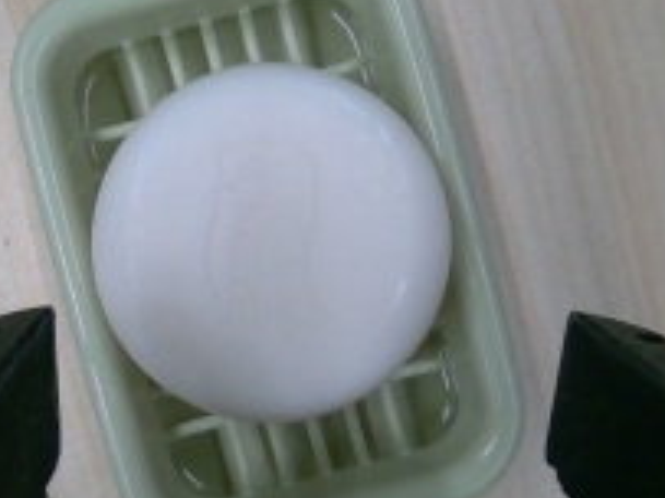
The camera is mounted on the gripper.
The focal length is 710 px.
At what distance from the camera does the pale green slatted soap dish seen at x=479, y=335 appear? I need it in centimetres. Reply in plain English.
The z-distance from the camera to the pale green slatted soap dish seen at x=479, y=335 is 14.6 centimetres.

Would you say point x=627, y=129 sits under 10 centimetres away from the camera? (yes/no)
No

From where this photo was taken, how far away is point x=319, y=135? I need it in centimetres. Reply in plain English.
Point x=319, y=135 appears at a camera distance of 12.5 centimetres.

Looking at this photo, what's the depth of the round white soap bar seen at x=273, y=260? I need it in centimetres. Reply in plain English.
The round white soap bar seen at x=273, y=260 appears at a camera distance of 12.3 centimetres.

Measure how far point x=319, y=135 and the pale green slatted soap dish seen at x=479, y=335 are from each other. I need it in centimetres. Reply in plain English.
The pale green slatted soap dish seen at x=479, y=335 lies at a distance from point x=319, y=135 of about 5.3 centimetres.

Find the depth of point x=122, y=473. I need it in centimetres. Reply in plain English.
Looking through the camera, point x=122, y=473 is about 13.8 centimetres away.

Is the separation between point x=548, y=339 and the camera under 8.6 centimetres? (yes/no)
No

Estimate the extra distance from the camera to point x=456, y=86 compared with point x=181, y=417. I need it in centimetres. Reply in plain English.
Point x=456, y=86 is farther from the camera than point x=181, y=417 by 2.7 centimetres.

